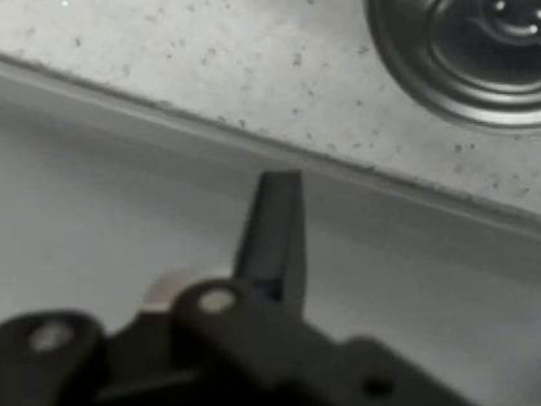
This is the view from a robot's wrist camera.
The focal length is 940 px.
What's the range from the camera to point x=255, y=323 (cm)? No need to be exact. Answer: 11 cm
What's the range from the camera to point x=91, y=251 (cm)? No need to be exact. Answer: 33 cm
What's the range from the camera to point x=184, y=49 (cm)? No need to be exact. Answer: 28 cm
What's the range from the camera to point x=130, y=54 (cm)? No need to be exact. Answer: 29 cm
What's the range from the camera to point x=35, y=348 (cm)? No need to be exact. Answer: 11 cm
